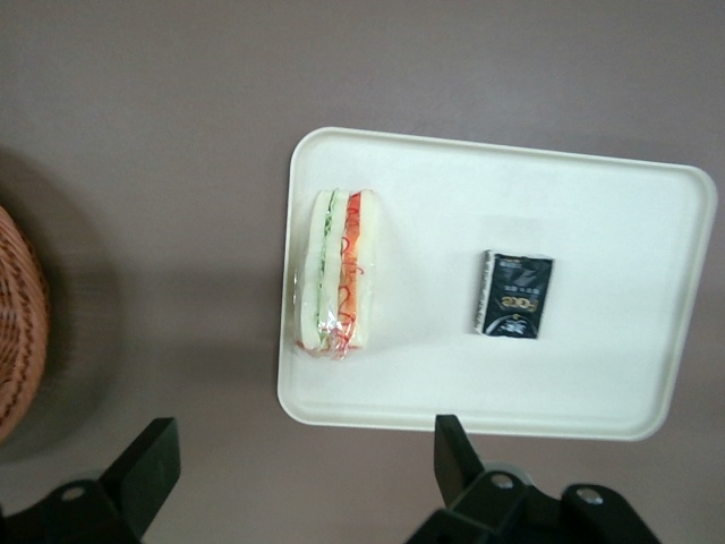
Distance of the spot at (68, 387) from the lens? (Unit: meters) 0.395
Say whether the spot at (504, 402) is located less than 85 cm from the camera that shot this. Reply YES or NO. YES
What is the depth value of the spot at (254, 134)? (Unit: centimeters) 36.7
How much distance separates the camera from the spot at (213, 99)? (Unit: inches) 14.2
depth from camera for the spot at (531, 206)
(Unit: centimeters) 38.8
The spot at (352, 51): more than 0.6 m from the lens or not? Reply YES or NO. NO
